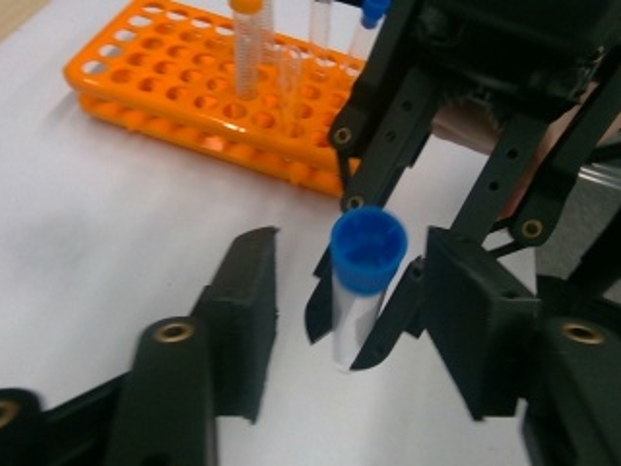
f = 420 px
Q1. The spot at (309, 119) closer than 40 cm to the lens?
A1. Yes

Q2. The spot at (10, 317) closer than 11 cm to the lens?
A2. No

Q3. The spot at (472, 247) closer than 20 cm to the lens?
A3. Yes

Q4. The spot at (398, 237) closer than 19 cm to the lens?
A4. Yes

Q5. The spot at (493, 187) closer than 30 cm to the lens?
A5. Yes

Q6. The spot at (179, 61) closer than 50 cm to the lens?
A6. Yes

